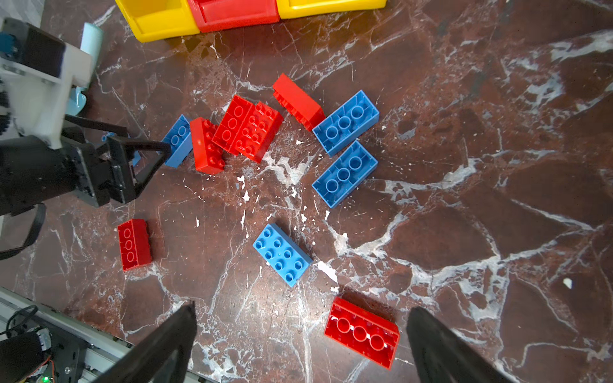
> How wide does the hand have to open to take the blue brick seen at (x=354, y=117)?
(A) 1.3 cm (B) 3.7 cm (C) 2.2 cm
(B)
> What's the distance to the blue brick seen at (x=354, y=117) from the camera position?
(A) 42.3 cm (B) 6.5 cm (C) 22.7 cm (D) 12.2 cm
(C)
